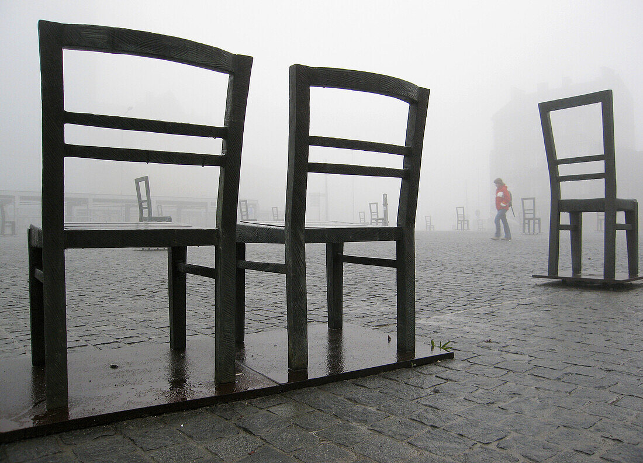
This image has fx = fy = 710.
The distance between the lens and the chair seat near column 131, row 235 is 251.0 cm.
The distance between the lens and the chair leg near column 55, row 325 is 239.1 cm.
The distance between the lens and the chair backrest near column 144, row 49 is 247.6 cm.
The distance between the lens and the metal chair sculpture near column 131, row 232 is 251.8 cm.
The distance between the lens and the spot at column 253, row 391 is 263.4 cm.
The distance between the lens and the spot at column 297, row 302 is 283.8 cm.
